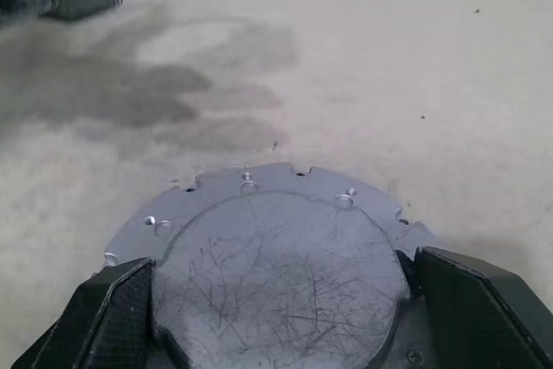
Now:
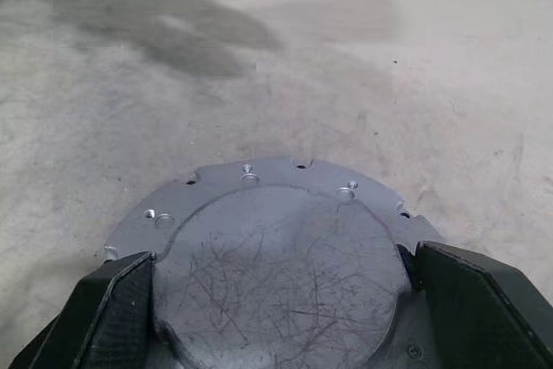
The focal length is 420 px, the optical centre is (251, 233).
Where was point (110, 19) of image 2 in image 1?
[137, 116]
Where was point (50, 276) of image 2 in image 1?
out of view
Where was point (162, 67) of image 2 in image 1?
[188, 160]
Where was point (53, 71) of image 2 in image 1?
[89, 178]
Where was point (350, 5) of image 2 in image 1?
[367, 64]
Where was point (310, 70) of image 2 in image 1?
[333, 143]
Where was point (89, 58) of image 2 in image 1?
[120, 160]
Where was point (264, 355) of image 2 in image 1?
moved
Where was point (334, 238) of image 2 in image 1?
moved
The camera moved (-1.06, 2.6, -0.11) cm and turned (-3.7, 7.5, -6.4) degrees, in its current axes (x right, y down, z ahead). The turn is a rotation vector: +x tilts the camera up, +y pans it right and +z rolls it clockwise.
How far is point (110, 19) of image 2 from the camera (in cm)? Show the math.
Match in image 1: (137, 116)
Lens distortion: small
Corrected for the turn = (137, 116) rotated by (3.7, -7.5, 6.4) degrees = (89, 64)
Shift in y = 64 - 19 = 45 px
Pixels from centre = 64 - 233 = -169 px
Depth = (focal length * move down - pixels from centre * move ahead) / shift = (420 * 2.6 - (-169) * (-0.11)) / 45 = (1092 - 18.59) / 45 = 1073.41 / 45 = 23.9 cm
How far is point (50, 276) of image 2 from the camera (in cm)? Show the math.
Match in image 1: out of view, so can't triangulate
Depth ~ 13.5 cm
